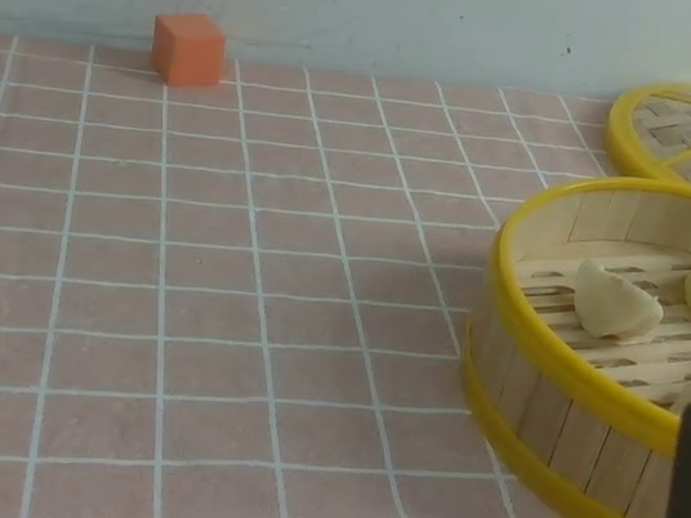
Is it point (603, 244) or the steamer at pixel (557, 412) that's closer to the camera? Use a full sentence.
Between point (603, 244) and the steamer at pixel (557, 412), the one that comes first in depth is the steamer at pixel (557, 412).
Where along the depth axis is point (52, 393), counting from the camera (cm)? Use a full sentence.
From where the picture was taken, point (52, 393) is about 49.0 cm away.
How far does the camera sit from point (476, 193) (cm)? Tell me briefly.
The camera is separated from point (476, 193) by 70.4 cm.
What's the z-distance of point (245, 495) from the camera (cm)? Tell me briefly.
The depth of point (245, 495) is 46.8 cm.
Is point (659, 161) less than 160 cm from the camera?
yep
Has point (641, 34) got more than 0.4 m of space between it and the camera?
yep
